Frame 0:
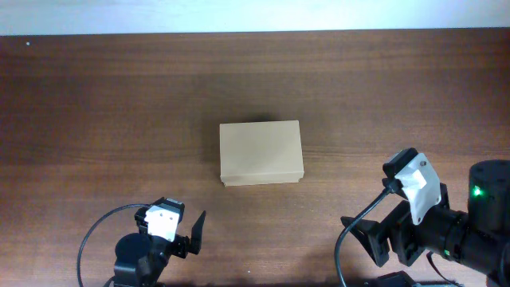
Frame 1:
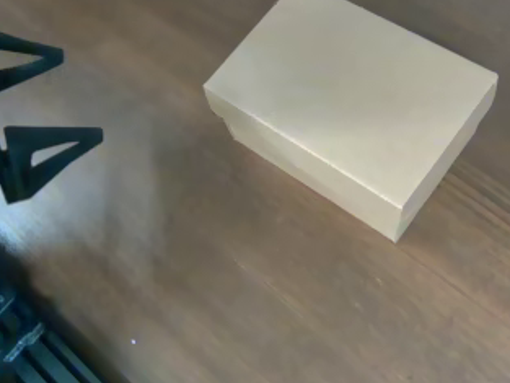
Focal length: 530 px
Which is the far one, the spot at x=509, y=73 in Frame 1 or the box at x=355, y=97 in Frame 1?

the spot at x=509, y=73 in Frame 1

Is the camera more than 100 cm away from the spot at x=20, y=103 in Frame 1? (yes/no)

no

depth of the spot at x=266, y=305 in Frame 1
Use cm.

47.5 cm

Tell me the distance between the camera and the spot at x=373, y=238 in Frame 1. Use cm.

47.8 cm

